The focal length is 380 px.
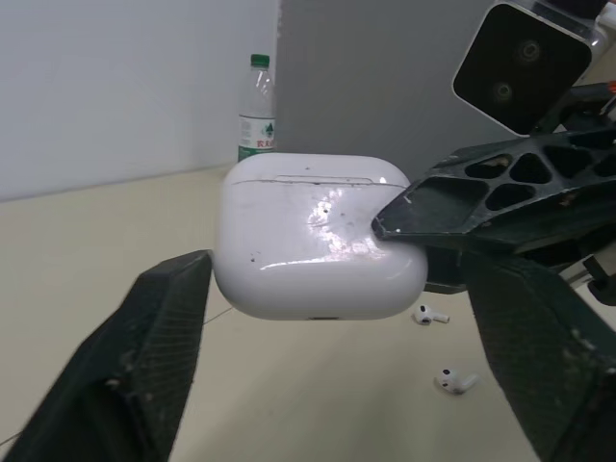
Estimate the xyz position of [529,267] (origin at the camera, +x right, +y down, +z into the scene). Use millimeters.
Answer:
(44, 7, 75)

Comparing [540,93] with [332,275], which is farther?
[540,93]

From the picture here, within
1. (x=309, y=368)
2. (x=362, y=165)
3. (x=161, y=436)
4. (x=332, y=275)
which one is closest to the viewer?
(x=161, y=436)

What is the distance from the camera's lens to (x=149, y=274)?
7.8 centimetres

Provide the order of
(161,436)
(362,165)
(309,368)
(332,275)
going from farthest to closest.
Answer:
1. (309,368)
2. (362,165)
3. (332,275)
4. (161,436)

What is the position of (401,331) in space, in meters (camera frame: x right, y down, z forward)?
(0.080, 0.082, 0.319)

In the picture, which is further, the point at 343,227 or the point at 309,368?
the point at 309,368

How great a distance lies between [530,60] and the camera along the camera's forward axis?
129 mm

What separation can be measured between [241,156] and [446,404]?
1.799 feet

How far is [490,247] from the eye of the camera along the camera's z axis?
9.0 centimetres

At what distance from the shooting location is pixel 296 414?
0.231m

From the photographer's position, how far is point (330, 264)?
8.8 cm

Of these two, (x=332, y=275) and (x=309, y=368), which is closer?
(x=332, y=275)

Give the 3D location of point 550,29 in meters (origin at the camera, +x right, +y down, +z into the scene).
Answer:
(0.080, -0.067, 0.123)

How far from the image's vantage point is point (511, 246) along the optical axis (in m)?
0.088

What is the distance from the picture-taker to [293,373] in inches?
10.37

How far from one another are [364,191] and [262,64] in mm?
606

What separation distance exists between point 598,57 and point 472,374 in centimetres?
22.1

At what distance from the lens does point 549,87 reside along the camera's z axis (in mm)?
129

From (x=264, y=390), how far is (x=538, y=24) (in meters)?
0.235

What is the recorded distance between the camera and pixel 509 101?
5.50 inches

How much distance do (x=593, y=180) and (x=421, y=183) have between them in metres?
0.039

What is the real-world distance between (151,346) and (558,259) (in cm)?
10.0
